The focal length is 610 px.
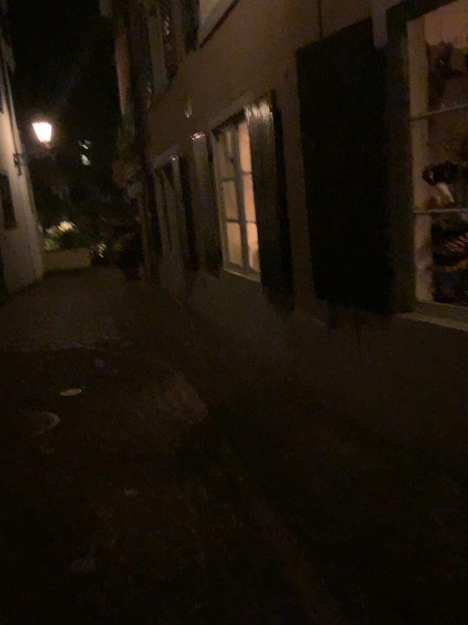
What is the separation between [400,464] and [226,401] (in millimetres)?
1750

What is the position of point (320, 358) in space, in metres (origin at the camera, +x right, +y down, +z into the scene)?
(0.60, 0.32, 4.24)

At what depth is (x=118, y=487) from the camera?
346cm

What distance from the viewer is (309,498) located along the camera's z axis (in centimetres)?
307

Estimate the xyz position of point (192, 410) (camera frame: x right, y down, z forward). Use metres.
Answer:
(-0.32, 0.74, 4.63)

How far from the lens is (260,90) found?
4.53 metres

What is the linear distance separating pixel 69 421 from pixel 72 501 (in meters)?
1.40

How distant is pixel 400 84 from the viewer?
3.13 meters

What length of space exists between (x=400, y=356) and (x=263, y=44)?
252 centimetres

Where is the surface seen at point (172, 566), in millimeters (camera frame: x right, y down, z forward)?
(-267, 1101, 2634)

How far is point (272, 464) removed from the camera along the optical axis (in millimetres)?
3515

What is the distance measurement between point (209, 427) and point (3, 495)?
1.39 meters

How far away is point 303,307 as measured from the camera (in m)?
4.31

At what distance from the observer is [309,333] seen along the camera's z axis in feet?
14.3

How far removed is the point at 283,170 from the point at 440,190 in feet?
4.71

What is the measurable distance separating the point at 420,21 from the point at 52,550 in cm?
329

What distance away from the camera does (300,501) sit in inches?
120

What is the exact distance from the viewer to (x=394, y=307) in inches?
132
